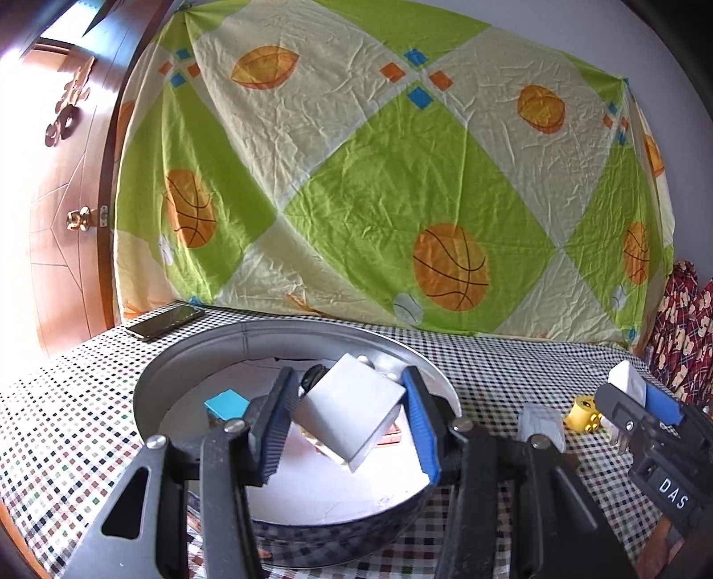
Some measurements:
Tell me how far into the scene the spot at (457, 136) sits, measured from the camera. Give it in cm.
38.3 cm
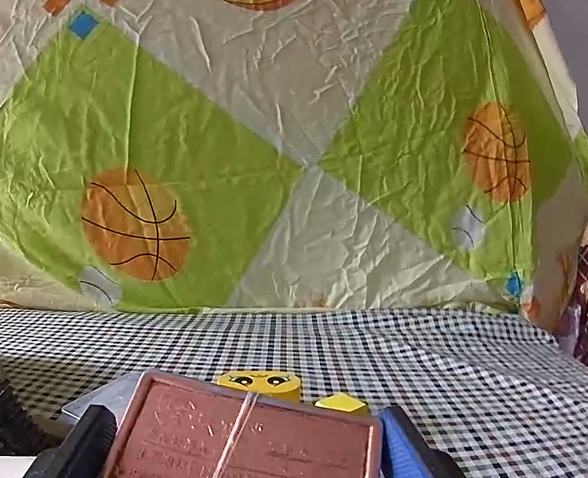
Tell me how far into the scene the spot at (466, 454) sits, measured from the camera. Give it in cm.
23.1 cm
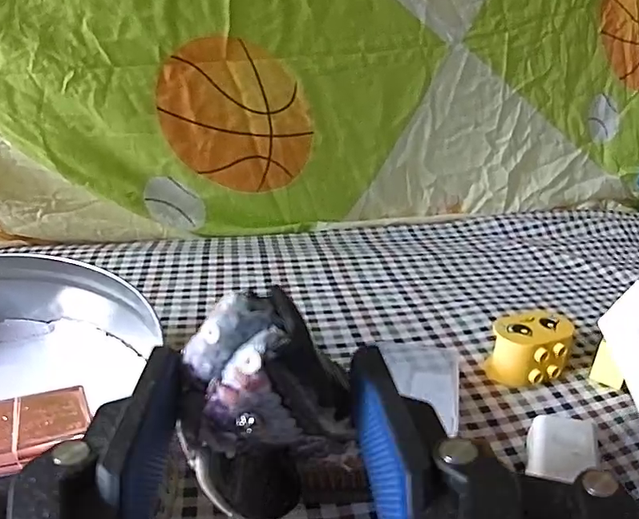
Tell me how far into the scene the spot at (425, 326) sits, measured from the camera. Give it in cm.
36.0 cm
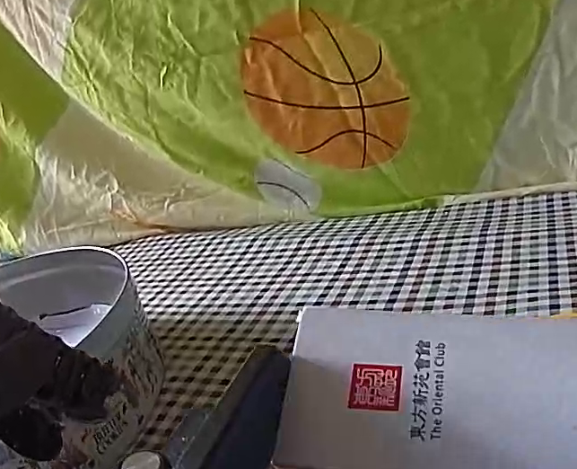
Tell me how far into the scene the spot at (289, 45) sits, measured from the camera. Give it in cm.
48.6 cm
